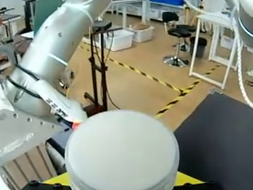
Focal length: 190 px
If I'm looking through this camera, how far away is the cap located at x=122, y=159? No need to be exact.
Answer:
7 cm.
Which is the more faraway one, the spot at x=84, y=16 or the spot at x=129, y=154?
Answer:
The spot at x=84, y=16.
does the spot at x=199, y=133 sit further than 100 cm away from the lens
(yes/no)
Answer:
No.
